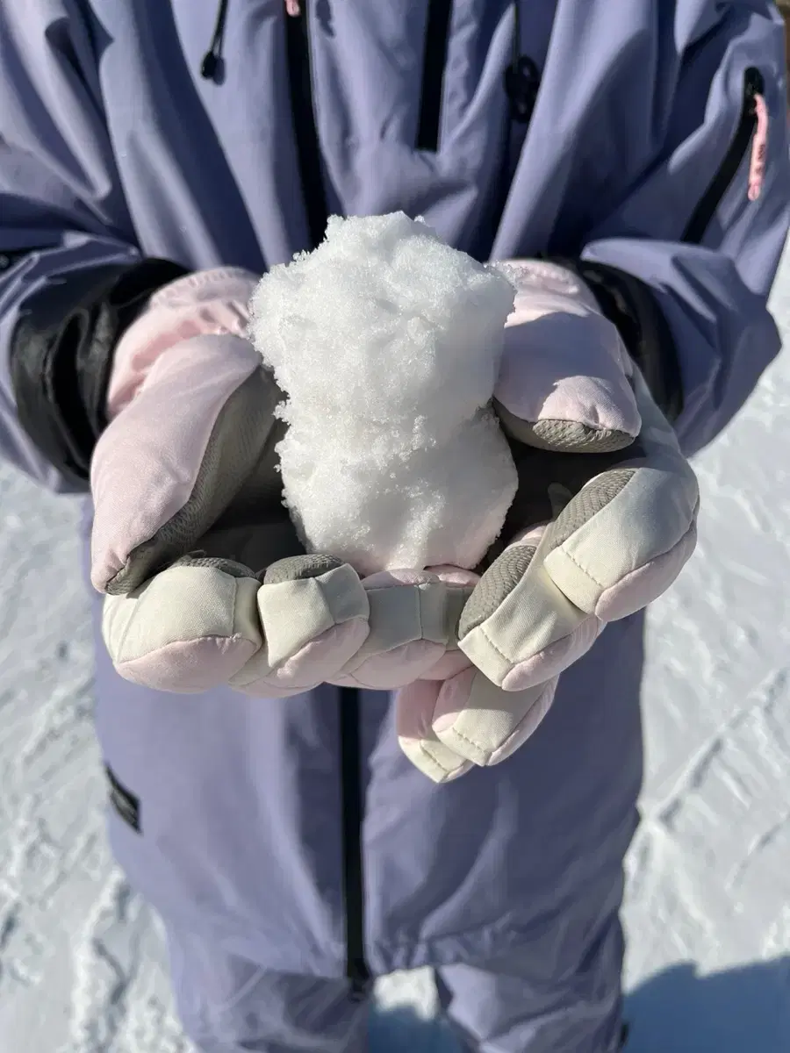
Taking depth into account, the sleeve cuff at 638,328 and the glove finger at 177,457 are 0.214 m apart.
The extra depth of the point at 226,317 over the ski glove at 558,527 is 0.081 m.
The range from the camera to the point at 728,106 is 0.619 m.
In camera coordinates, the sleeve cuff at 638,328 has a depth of 0.610 m.
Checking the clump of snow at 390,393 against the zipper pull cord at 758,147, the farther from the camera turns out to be the zipper pull cord.
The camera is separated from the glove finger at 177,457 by 0.509 m.
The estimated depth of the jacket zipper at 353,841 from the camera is 0.648 m.
